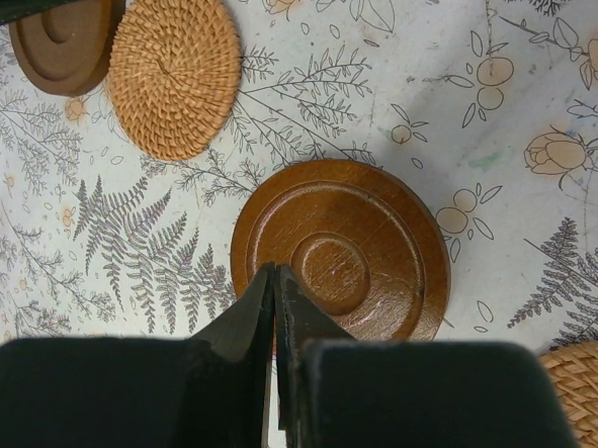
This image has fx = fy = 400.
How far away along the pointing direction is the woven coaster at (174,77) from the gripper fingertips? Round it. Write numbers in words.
five inches

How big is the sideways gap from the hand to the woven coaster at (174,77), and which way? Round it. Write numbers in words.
two inches left

